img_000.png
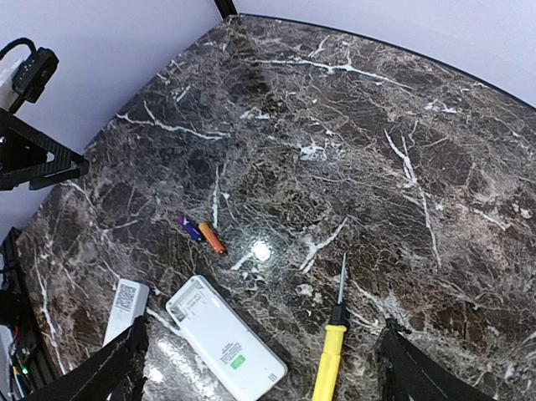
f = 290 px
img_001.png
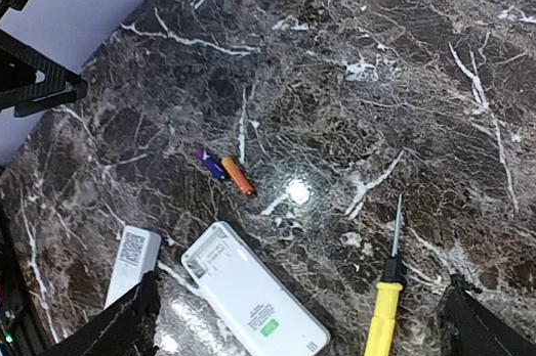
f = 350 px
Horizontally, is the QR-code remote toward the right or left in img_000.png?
left

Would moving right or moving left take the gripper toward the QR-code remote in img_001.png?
left

